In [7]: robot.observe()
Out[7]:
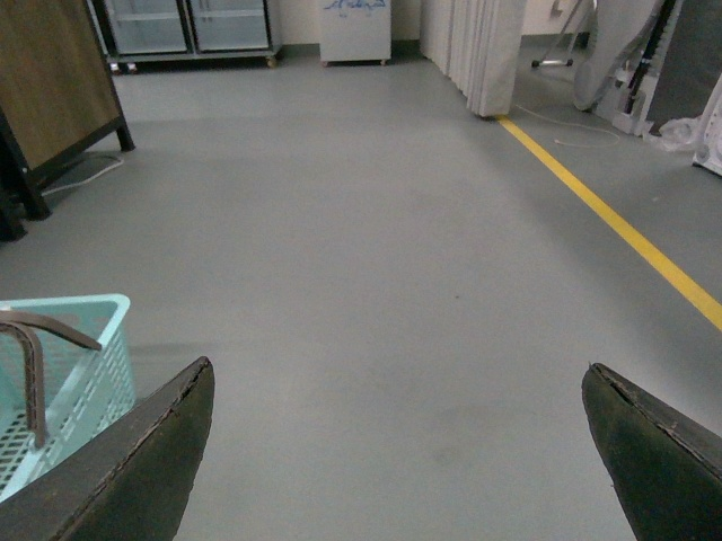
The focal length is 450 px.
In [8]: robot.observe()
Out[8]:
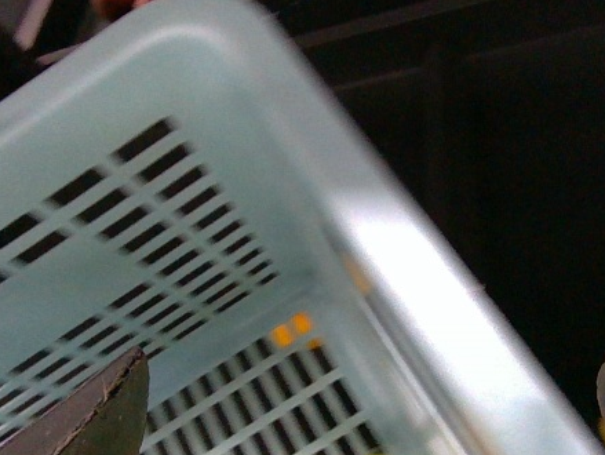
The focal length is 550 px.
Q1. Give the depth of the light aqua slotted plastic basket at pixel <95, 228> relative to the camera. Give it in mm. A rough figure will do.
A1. 220

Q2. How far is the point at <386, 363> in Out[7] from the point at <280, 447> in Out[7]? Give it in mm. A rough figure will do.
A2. 245

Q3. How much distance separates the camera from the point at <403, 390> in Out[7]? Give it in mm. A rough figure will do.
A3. 783

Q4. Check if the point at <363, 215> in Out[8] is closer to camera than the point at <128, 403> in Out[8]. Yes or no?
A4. No

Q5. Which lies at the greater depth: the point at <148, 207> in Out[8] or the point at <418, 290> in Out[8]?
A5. point at <148, 207> in Out[8]

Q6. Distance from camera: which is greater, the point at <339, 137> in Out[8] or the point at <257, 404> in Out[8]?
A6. point at <257, 404> in Out[8]

